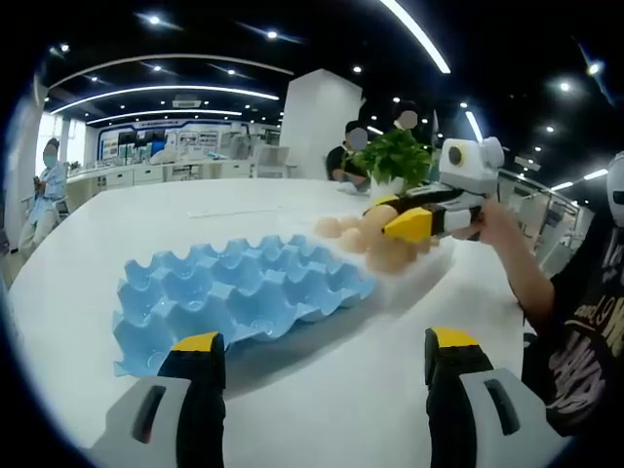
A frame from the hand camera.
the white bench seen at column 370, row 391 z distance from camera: 0.117 metres.
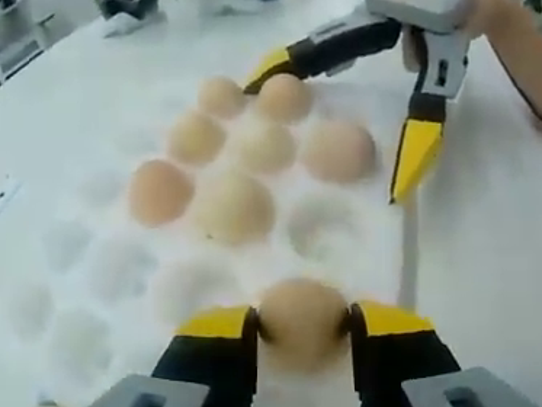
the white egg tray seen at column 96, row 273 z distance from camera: 0.157 metres.
